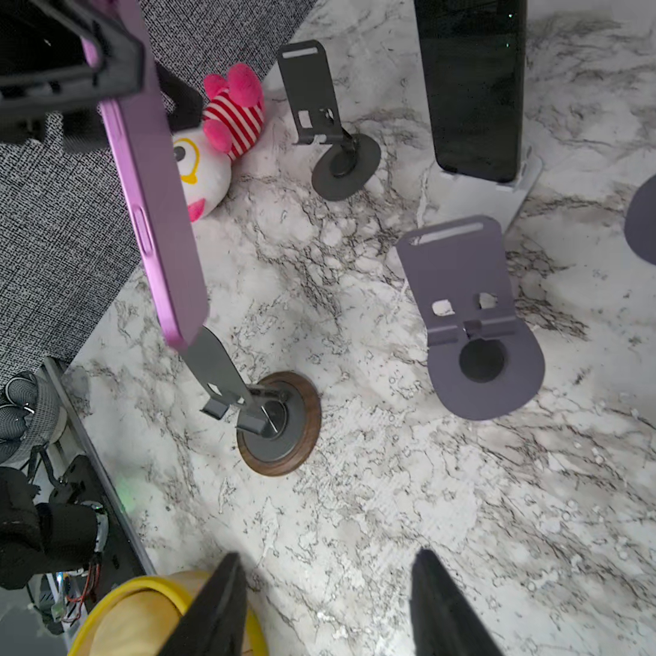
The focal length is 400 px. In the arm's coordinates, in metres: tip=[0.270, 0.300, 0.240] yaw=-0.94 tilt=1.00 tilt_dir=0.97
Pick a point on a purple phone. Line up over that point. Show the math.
Purple phone: pixel (139, 136)
Where the gripper would land: (474, 559)
Gap right in the image ≈ -0.064 m
Gap up in the image ≈ 0.143 m
Image right, in the arm's axes = (cos(yaw), sin(yaw)) = (cos(-0.94), sin(-0.94)) = (0.590, -0.808)
Image up, in the arm's axes = (-sin(yaw), cos(yaw)) = (0.808, 0.590)
Move = gap right × image right + gap up × image up = -0.064 × (0.590, -0.808) + 0.143 × (0.808, 0.590) = (0.078, 0.136) m
New position = tip + move = (0.270, 0.300) + (0.078, 0.136) = (0.348, 0.436) m
Distance to move = √(0.078² + 0.136²) = 0.157 m
Lined up already (within 0.02 m)? 0.157 ≥ 0.02, so no
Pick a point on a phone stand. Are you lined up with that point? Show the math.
Phone stand: pixel (483, 358)
Where the gripper would land: (474, 559)
Gap right in the image ≈ 0.030 m
Gap up in the image ≈ 0.129 m
Image right, in the arm's axes = (cos(yaw), sin(yaw)) = (cos(-0.94), sin(-0.94)) = (0.590, -0.808)
Image up, in the arm's axes = (-sin(yaw), cos(yaw)) = (0.808, 0.590)
Move = gap right × image right + gap up × image up = 0.030 × (0.590, -0.808) + 0.129 × (0.808, 0.590) = (0.122, 0.052) m
New position = tip + move = (0.270, 0.300) + (0.122, 0.052) = (0.392, 0.352) m
Distance to move = √(0.122² + 0.052²) = 0.133 m
Lined up (within 0.02 m)? 0.133 ≥ 0.02, so no
